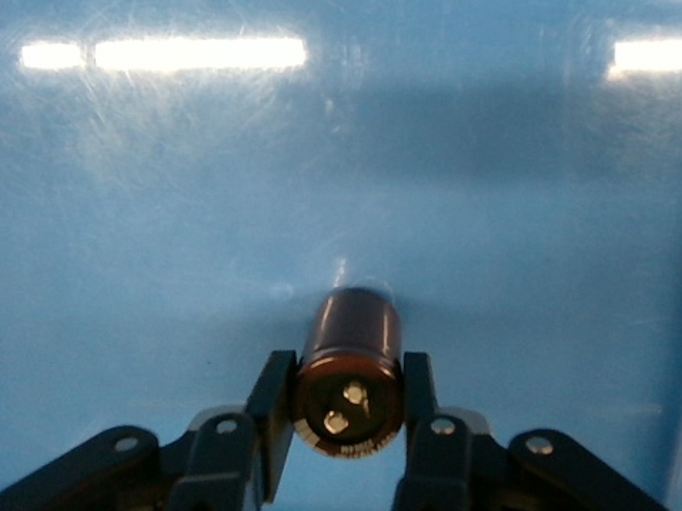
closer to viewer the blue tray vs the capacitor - The capacitor.
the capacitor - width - 2.6 cm.
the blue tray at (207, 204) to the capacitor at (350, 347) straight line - 7.0 cm.
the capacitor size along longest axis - 5.3 cm.
